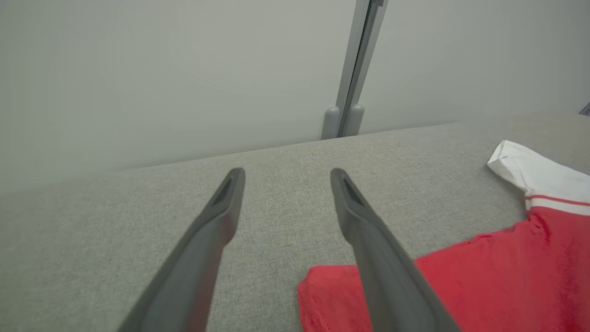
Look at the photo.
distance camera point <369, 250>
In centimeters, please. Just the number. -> 6.9
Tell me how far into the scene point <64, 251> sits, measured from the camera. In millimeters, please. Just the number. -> 188
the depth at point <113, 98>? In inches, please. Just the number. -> 17.5
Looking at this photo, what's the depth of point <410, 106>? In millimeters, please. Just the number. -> 645
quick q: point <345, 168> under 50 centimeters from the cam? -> Yep.
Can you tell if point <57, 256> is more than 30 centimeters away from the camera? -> Nope.
